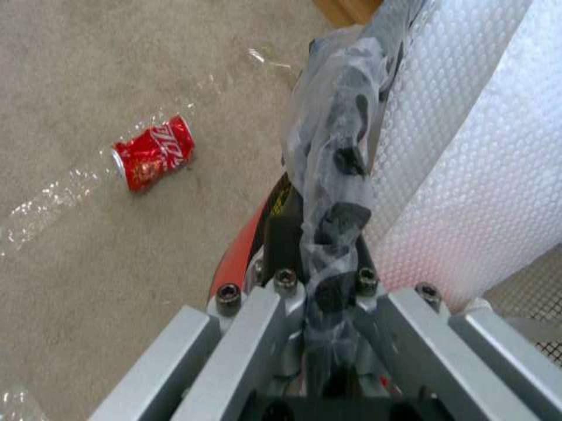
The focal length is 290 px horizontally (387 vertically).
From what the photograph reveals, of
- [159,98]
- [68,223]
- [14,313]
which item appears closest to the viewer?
[14,313]

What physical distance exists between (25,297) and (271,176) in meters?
0.406

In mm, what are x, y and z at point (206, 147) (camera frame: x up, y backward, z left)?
(90, -547, 141)

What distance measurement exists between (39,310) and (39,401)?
0.285ft

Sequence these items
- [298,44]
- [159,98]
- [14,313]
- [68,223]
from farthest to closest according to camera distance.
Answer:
[298,44]
[159,98]
[68,223]
[14,313]

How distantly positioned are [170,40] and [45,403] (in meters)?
0.512

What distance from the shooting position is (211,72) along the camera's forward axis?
0.607 meters

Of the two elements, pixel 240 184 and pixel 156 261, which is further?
pixel 240 184

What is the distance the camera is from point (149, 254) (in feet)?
1.490

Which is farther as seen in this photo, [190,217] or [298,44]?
[298,44]

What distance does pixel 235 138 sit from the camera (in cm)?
57.7

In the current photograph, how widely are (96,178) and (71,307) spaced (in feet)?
0.512

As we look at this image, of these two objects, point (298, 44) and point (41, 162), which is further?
point (298, 44)

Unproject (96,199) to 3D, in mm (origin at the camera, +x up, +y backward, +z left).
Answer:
(13, -453, 292)

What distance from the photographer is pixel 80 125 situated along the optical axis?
48.0 cm

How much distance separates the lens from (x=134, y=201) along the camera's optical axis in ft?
1.544

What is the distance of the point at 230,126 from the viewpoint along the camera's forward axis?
58.2 cm

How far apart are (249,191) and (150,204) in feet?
0.579

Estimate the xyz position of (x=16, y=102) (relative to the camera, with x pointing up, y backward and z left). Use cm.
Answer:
(13.1, -45.9, 42.4)

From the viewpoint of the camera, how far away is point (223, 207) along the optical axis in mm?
523

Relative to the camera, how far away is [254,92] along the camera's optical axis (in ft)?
2.067

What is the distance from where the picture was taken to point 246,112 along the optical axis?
606 millimetres
